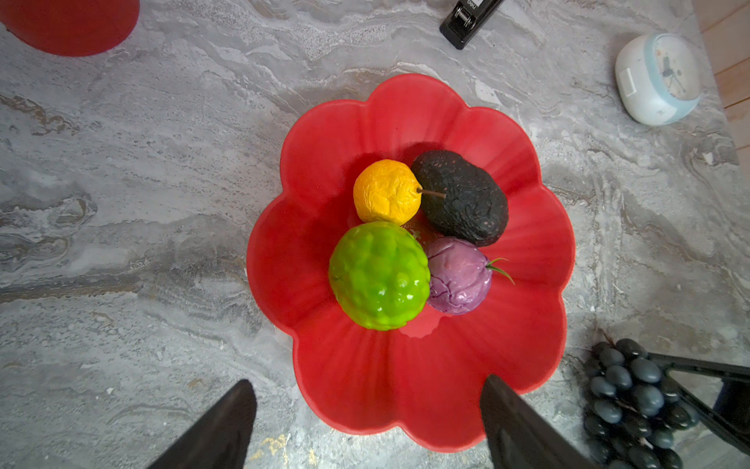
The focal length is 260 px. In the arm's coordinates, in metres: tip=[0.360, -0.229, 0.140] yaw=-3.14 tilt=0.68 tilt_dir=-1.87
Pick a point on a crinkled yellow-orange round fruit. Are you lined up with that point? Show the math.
Crinkled yellow-orange round fruit: at (385, 188)
Where the gripper would land, going straight down: (333, 342)
Gap right in the image ~ 0.032 m
Gap up in the image ~ 0.102 m
Image right, in the arm's axes = (cos(yaw), sin(yaw)) = (cos(-3.14), sin(-3.14)) = (-1.000, -0.002)
Image up, in the arm's axes = (-sin(yaw), cos(yaw)) = (0.002, -1.000)
Move = gap right * image right + gap up * image up = 0.032 * (-1.000, -0.002) + 0.102 * (0.002, -1.000) = (-0.032, -0.102) m
New position = tip + move = (0.360, -0.229) + (-0.032, -0.102) = (0.328, -0.331) m
Length of the move = sqrt((-0.032)**2 + (-0.102)**2) = 0.107 m
Lined up (within 0.02 m)? 0.107 >= 0.02, so no
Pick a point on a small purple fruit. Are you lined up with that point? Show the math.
Small purple fruit: at (458, 275)
Where the gripper would land, going straight down: (333, 342)
Gap right in the image ~ 0.086 m
Gap up in the image ~ 0.043 m
Image right, in the arm's axes = (cos(yaw), sin(yaw)) = (cos(-3.14), sin(-3.14)) = (-1.000, -0.002)
Image up, in the arm's axes = (-sin(yaw), cos(yaw)) = (0.002, -1.000)
Move = gap right * image right + gap up * image up = 0.086 * (-1.000, -0.002) + 0.043 * (0.002, -1.000) = (-0.086, -0.043) m
New position = tip + move = (0.360, -0.229) + (-0.086, -0.043) = (0.274, -0.272) m
Length of the move = sqrt((-0.086)**2 + (-0.043)**2) = 0.096 m
Lined up (within 0.02 m)? 0.096 >= 0.02, so no
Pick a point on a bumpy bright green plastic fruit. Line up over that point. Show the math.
Bumpy bright green plastic fruit: at (379, 275)
Where the gripper would land, going straight down: (333, 342)
Gap right in the image ~ 0.021 m
Gap up in the image ~ 0.042 m
Image right, in the arm's axes = (cos(yaw), sin(yaw)) = (cos(-3.14), sin(-3.14)) = (-1.000, -0.002)
Image up, in the arm's axes = (-sin(yaw), cos(yaw)) = (0.002, -1.000)
Move = gap right * image right + gap up * image up = 0.021 * (-1.000, -0.002) + 0.042 * (0.002, -1.000) = (-0.021, -0.042) m
New position = tip + move = (0.360, -0.229) + (-0.021, -0.042) = (0.339, -0.271) m
Length of the move = sqrt((-0.021)**2 + (-0.042)**2) = 0.047 m
Lined up to begin with (within 0.02 m)? 0.047 >= 0.02, so no
